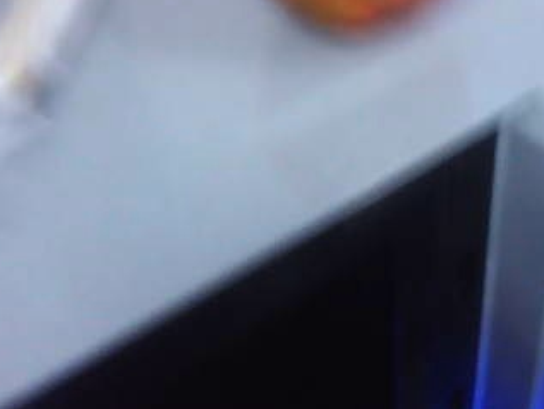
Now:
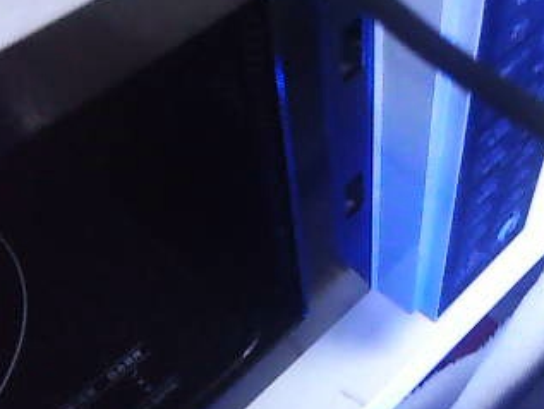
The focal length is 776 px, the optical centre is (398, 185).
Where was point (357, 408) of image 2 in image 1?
out of view
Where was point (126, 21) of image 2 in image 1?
[281, 278]
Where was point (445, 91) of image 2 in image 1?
out of view
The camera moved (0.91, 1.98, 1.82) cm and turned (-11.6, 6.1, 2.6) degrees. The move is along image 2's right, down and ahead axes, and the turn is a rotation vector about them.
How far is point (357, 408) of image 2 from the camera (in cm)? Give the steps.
Match in image 1: out of view, so can't triangulate
Depth ≈ 36.0 cm
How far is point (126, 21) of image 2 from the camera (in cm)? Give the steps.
Match in image 1: (281, 278)
Lens distortion: small
With the camera's turn undone = (281, 278) rotated by (11.6, -6.1, -2.6) degrees = (196, 128)
Shift in y = 128 - 21 = 107 px
Pixels from centre = 128 - 185 = -57 px
Depth = (focal length · move down - pixels from centre · move ahead) / shift = (776 · 1.98 - (-57) · 1.82) / 107 = (1536.48 - (-103.74)) / 107 = 1640.22 / 107 = 15.3 cm
